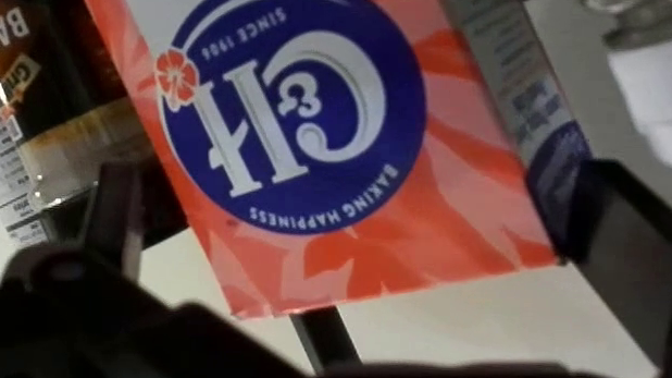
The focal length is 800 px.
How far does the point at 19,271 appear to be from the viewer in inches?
4.42

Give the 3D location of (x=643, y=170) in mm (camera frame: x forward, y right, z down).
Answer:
(479, 168, -12)

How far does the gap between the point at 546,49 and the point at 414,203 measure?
0.339 m

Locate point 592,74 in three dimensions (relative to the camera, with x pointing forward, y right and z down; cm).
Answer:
(46.8, 14.0, -6.5)

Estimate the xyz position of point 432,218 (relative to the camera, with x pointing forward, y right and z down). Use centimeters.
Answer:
(16.7, 1.9, 0.6)

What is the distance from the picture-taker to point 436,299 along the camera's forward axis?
65.3 centimetres

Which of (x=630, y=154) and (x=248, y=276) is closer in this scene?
(x=248, y=276)

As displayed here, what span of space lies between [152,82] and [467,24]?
7.5 centimetres

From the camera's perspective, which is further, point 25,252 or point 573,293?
point 573,293

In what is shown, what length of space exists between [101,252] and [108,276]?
10 millimetres

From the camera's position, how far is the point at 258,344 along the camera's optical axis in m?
0.094

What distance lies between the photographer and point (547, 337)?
597mm

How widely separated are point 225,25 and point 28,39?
7.8 cm

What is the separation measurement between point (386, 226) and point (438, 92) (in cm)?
3.1

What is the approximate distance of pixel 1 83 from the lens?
0.222 metres

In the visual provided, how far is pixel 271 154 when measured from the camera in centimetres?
17.8

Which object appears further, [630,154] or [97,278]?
[630,154]

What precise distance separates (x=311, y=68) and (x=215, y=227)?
5.0cm

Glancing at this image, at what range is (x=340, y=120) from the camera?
16.8 cm

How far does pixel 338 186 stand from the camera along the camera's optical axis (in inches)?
6.83

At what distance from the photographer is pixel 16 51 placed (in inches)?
8.56

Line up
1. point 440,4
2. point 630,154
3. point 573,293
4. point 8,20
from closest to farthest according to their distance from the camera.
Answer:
point 440,4
point 8,20
point 630,154
point 573,293

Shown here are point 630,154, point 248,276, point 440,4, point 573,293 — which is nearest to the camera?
point 440,4
